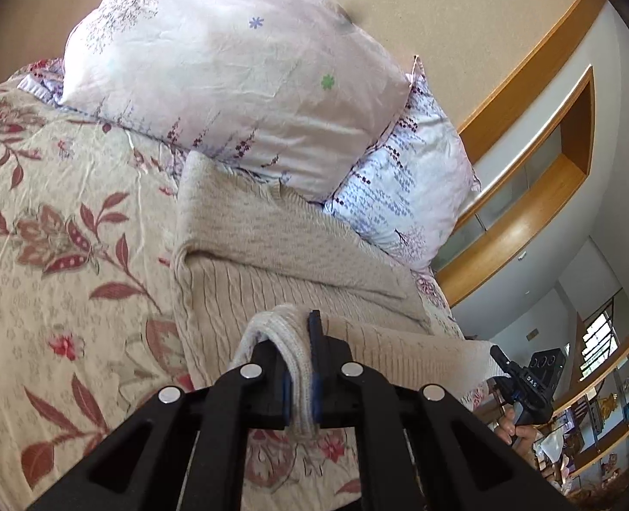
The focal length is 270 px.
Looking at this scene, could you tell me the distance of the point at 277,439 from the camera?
0.539ft

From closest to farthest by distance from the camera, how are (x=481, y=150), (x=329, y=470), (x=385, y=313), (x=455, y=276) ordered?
(x=329, y=470)
(x=385, y=313)
(x=481, y=150)
(x=455, y=276)

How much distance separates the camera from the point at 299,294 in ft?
0.982

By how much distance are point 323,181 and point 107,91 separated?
38.2cm

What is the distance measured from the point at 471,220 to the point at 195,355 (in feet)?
6.098

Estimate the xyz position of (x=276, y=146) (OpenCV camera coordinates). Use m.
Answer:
(-0.055, -0.162, 0.366)

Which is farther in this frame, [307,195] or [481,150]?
[481,150]

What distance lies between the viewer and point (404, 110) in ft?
1.596

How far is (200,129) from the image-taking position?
297mm

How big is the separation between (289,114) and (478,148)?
667mm

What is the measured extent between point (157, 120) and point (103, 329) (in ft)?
0.876

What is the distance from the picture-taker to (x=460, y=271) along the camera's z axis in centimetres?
174.0

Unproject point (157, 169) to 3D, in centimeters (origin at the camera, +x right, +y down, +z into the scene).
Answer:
(-18.6, -10.3, 26.5)

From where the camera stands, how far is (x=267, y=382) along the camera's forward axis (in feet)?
0.251

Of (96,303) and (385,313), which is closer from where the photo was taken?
(96,303)

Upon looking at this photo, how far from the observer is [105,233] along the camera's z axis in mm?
175

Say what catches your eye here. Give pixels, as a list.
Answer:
- wooden-framed alcove (531, 189)
- floral bedspread (44, 318)
- beige cable-knit sweater (260, 266)

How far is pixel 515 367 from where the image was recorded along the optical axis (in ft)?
0.982
